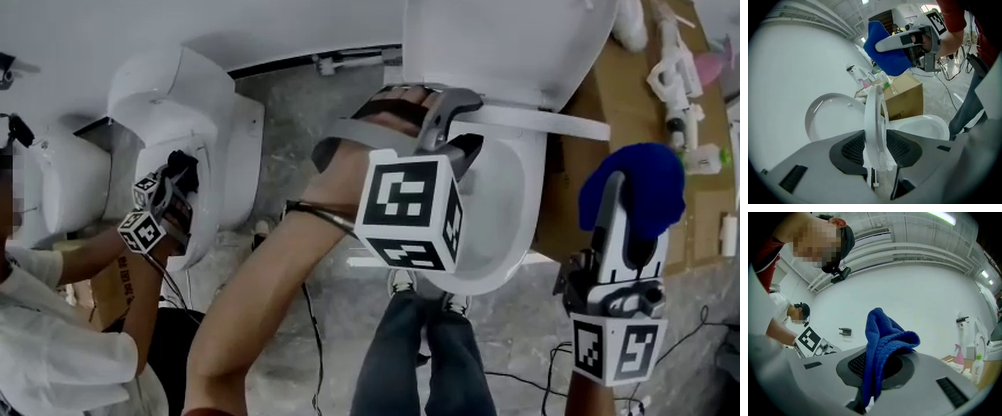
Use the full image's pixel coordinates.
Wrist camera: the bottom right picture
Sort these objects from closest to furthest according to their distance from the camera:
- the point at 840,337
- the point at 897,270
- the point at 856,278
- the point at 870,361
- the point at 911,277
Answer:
the point at 870,361
the point at 840,337
the point at 911,277
the point at 897,270
the point at 856,278

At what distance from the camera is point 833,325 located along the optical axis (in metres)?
0.996

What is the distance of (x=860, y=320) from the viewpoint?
2.867 feet

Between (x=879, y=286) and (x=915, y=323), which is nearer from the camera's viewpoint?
(x=915, y=323)

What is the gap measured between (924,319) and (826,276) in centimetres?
269.9

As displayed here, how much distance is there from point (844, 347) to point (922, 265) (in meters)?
2.471

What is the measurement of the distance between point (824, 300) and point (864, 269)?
1550 millimetres

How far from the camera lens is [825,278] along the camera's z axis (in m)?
1.449

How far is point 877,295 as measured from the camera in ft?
3.253

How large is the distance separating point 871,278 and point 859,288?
383 millimetres

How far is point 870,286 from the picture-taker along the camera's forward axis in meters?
1.155

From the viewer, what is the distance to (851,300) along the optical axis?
1.124m

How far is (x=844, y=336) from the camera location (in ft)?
2.748

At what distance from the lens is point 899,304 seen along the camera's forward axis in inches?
32.54

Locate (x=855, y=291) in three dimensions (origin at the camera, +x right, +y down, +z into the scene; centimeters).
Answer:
(-45.5, -49.3, 120.3)

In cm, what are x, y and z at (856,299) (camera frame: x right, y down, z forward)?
(-37.8, -28.3, 108.7)

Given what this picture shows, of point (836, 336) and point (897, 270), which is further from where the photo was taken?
point (897, 270)
